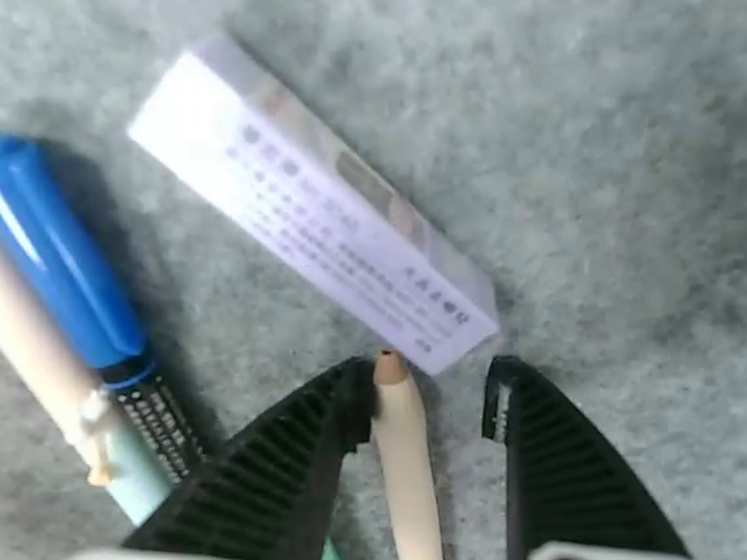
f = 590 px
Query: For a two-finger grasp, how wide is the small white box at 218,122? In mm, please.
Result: Probably around 22 millimetres.
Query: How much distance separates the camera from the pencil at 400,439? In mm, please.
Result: Roughly 133 millimetres from the viewpoint.
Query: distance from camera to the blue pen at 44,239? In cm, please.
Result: Maybe 10.4 centimetres.
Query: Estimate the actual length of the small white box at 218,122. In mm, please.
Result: 65 millimetres.
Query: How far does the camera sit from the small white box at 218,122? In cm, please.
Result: About 8.5 centimetres.
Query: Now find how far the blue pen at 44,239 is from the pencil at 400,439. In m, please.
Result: roughly 0.080 metres
